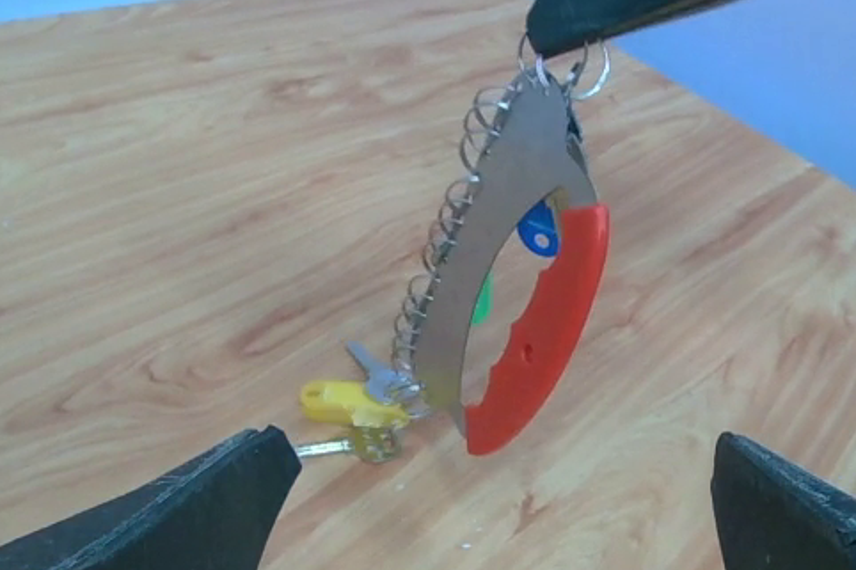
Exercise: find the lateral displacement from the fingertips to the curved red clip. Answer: Around 19 millimeters right.
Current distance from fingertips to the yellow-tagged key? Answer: It measures 219 millimeters.
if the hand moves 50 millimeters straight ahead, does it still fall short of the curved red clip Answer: Yes.
